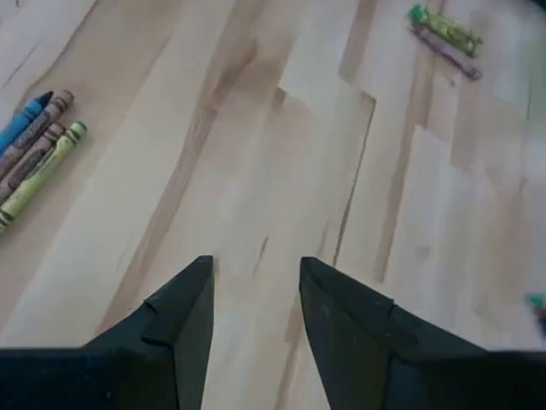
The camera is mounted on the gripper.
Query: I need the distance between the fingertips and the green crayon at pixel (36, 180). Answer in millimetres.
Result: around 156 mm
